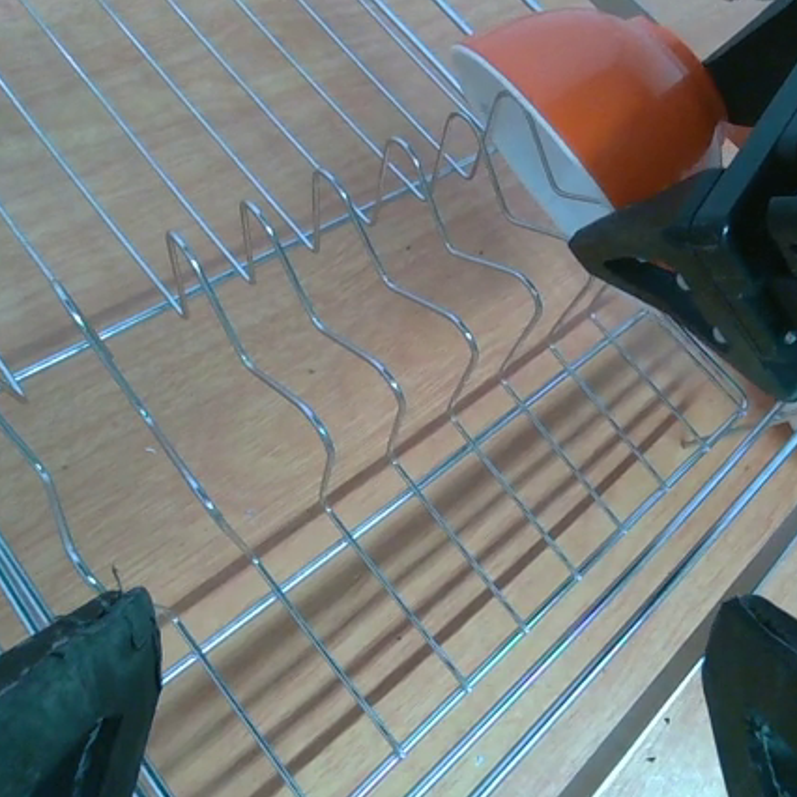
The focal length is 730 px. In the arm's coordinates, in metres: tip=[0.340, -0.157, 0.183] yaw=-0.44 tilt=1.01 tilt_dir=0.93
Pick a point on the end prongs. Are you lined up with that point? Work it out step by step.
End prongs: at (479, 158)
Where the gripper would land if lowered vertically: (272, 734)
Gap right in the image ≈ 0.074 m
Gap up in the image ≈ 0.277 m
Image right, in the arm's axes = (cos(yaw), sin(yaw)) = (cos(-0.44), sin(-0.44)) = (0.905, -0.426)
Image up, in the arm's axes = (-sin(yaw), cos(yaw)) = (0.426, 0.905)
Move = gap right * image right + gap up * image up = 0.074 * (0.905, -0.426) + 0.277 * (0.426, 0.905) = (0.185, 0.219) m
Goal = tip + move = (0.340, -0.157) + (0.185, 0.219) = (0.525, 0.062) m
Length of the move = sqrt(0.185^2 + 0.219^2) = 0.287 m
Lined up (within 0.02 m)? 0.287 >= 0.02, so no
